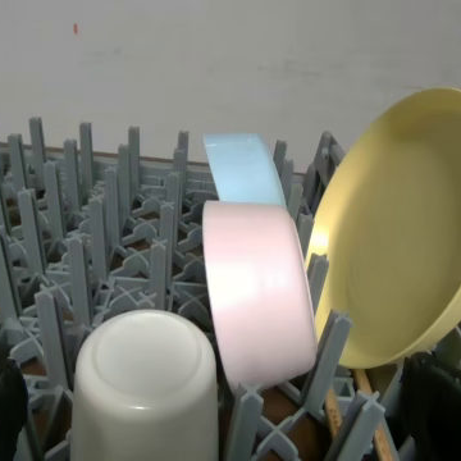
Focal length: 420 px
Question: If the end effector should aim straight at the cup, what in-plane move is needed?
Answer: Shift 2.4 cm left and 5.1 cm down.

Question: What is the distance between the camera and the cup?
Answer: Approximately 16.0 cm.

